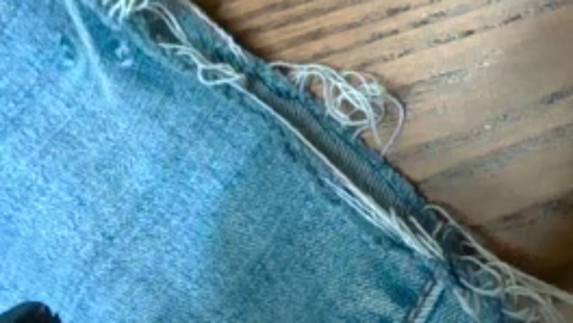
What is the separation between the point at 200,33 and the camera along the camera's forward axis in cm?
13.6

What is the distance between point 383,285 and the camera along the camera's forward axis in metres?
0.13

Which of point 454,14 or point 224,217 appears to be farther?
point 224,217

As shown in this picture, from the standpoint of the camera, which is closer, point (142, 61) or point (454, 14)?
point (454, 14)

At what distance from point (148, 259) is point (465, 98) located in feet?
0.24

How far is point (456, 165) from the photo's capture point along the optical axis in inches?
4.78

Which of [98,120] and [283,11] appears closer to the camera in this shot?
[283,11]

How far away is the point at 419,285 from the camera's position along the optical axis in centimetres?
12.6

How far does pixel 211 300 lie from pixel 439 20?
0.07m

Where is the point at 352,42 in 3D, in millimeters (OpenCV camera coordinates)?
(12, -22, 126)

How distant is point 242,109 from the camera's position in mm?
134

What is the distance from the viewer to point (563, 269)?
0.383ft

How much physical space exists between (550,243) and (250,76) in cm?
6.2

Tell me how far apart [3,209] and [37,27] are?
40mm

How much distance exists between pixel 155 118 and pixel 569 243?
0.271ft

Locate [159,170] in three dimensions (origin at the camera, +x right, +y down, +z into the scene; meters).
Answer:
(-0.025, 0.001, 0.147)

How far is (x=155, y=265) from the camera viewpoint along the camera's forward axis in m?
0.15

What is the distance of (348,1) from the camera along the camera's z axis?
12.5 cm

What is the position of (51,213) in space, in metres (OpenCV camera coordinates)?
(-0.048, 0.010, 0.158)

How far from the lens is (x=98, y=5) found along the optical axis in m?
0.14
